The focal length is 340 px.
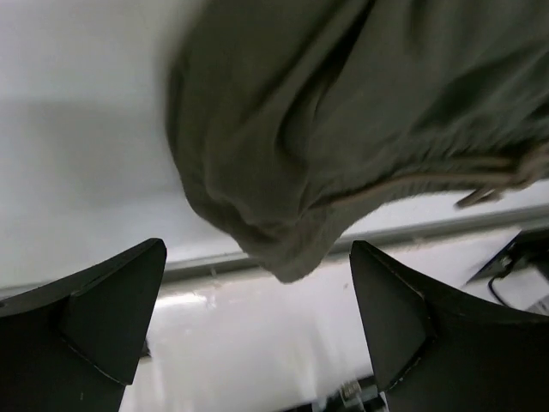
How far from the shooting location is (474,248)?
0.38m

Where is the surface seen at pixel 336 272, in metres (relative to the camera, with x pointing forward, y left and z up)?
(0.314, -0.064, -0.059)

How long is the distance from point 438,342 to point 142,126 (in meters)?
0.14

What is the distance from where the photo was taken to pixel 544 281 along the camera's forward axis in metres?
0.58

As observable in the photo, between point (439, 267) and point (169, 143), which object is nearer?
point (169, 143)

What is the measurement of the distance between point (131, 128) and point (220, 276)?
14.7 cm

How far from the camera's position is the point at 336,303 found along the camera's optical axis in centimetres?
36.7

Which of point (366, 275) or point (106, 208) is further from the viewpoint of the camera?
point (106, 208)

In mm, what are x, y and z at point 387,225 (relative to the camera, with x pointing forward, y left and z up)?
(288, -102, -14)

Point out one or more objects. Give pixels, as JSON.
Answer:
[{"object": "shorts", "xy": [343, 112]}]

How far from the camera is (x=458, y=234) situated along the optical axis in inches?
13.57

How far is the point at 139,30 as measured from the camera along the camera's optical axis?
0.410ft

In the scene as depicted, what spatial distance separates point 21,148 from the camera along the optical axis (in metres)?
0.14

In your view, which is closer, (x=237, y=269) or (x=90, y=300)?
(x=90, y=300)

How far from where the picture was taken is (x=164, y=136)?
162 mm

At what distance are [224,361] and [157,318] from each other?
15.6 cm

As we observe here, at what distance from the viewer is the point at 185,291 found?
26.1 centimetres

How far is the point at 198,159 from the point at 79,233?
92mm
